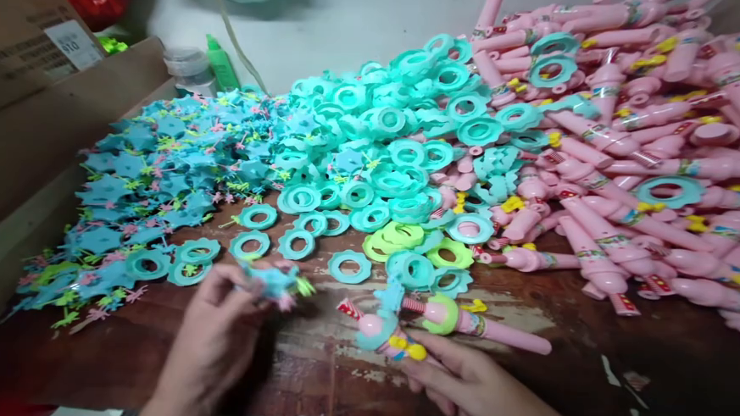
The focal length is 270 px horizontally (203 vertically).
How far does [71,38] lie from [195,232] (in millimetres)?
448

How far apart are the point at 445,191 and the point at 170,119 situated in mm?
467

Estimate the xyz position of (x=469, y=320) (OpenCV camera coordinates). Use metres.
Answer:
(0.105, 0.163, 0.328)

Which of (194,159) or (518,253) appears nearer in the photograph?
(194,159)

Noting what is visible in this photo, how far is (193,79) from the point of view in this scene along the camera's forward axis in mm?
525

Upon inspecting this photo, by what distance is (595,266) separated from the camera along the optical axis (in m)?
0.380

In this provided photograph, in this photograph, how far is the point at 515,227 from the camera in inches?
15.17

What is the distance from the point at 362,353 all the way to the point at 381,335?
8.4cm

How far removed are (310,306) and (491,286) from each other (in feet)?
0.795

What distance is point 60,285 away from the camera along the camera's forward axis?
0.937 ft

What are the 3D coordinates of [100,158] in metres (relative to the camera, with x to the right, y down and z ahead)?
(-0.418, -0.102, 0.346)

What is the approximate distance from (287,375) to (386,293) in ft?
0.516

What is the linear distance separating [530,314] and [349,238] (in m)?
0.257

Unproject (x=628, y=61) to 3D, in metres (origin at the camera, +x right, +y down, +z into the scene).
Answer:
(0.369, -0.287, 0.429)

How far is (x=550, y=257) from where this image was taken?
39.0 centimetres

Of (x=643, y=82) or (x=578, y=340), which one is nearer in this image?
(x=578, y=340)

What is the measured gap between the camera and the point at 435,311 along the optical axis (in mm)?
329

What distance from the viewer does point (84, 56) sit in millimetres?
340

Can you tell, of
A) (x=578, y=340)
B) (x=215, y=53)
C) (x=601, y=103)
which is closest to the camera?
(x=578, y=340)

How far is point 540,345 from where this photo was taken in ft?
1.114

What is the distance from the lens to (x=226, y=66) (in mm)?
544

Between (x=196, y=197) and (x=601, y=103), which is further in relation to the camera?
(x=601, y=103)

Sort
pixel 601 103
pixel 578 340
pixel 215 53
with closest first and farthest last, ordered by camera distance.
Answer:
pixel 578 340
pixel 601 103
pixel 215 53
